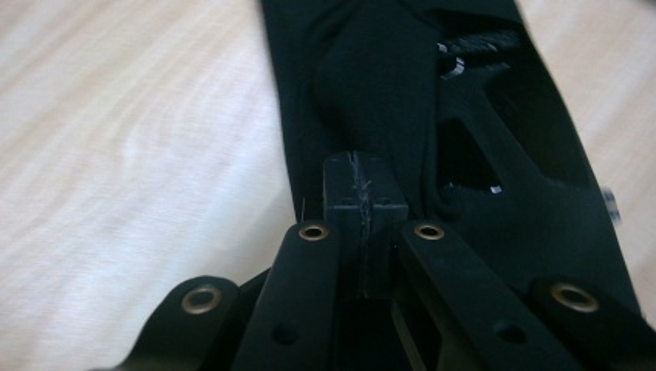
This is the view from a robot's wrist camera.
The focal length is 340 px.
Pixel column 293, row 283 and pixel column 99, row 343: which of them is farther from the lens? Pixel column 99, row 343.
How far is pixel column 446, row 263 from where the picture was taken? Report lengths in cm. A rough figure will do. Around 7 cm.
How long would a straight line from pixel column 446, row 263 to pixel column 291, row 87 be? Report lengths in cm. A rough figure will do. Around 8 cm.
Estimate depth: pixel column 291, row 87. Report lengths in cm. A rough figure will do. Around 12 cm.
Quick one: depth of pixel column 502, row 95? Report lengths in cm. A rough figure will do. Around 12 cm.
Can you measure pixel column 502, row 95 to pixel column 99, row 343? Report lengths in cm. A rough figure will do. Around 16 cm.
